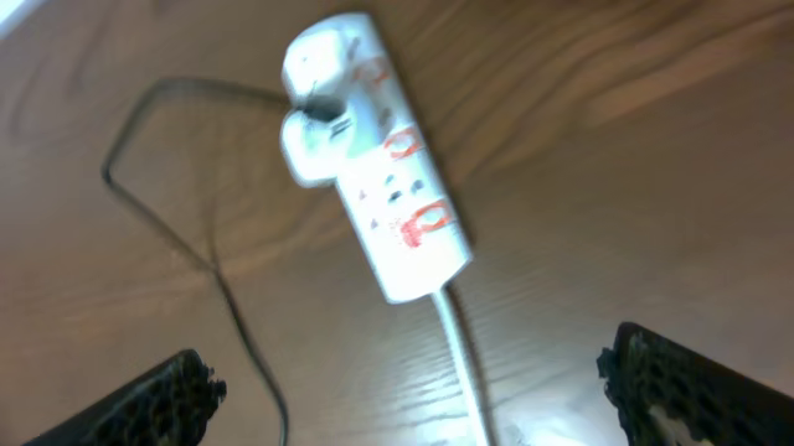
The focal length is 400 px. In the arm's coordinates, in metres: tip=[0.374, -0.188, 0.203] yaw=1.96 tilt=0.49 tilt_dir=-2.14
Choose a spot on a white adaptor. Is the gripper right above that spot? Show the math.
White adaptor: at (354, 146)
Going straight down, the gripper lands at: (477, 260)
Error right in the image ~ -0.073 m
Error up in the image ~ 0.076 m
Image right, in the arm's axes = (cos(yaw), sin(yaw)) = (cos(1.96), sin(1.96)) = (-0.379, 0.925)
Image up, in the arm's axes = (-sin(yaw), cos(yaw)) = (-0.925, -0.379)
Move = error right * image right + error up * image up = -0.073 * (-0.379, 0.925) + 0.076 * (-0.925, -0.379) = (-0.043, -0.096) m
Target = tip + move = (0.374, -0.188) + (-0.043, -0.096) = (0.331, -0.284) m
Distance to move = sqrt((-0.043)**2 + (-0.096)**2) = 0.105 m
Lined up (within 0.02 m)? 0.105 >= 0.02, so no
